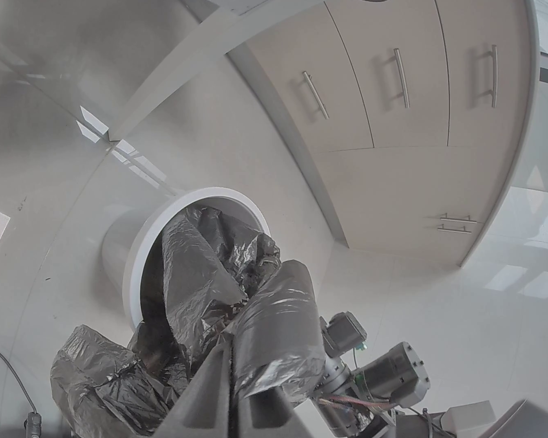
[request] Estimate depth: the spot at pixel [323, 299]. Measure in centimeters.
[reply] approximately 123.0 centimeters
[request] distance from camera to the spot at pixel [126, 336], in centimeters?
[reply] approximately 34.2 centimeters
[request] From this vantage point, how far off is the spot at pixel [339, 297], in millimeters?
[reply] approximately 1196 millimeters
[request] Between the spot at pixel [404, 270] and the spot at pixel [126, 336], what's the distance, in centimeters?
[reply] approximately 131.3 centimeters
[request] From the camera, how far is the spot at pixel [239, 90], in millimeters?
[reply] approximately 612 millimeters
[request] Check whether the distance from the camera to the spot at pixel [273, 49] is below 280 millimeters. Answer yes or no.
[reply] no
